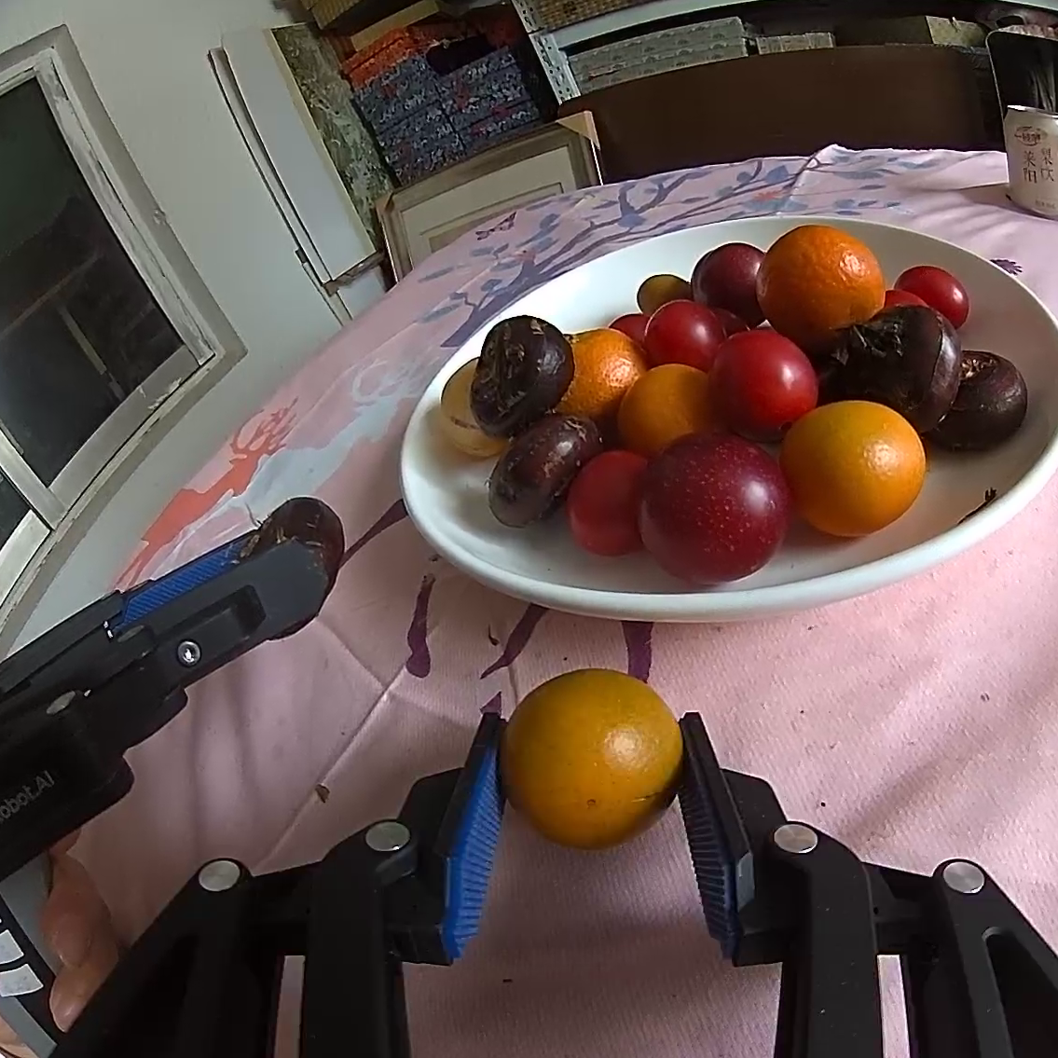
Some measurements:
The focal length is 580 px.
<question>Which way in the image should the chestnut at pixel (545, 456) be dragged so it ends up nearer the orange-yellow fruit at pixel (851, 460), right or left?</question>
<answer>right</answer>
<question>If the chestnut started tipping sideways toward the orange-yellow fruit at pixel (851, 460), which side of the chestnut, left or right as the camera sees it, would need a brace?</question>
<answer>right</answer>
